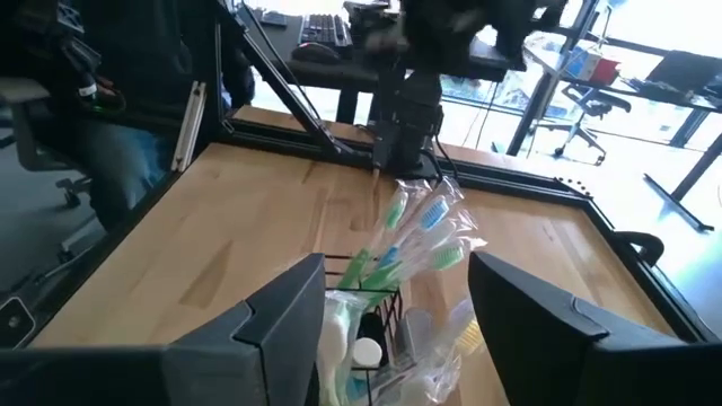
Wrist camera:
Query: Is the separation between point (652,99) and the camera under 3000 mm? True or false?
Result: true
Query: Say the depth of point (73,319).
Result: Around 343 mm.
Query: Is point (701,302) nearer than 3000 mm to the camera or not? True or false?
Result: true
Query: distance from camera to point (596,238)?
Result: 630 mm.
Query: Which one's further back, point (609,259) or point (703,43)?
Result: Looks like point (703,43).
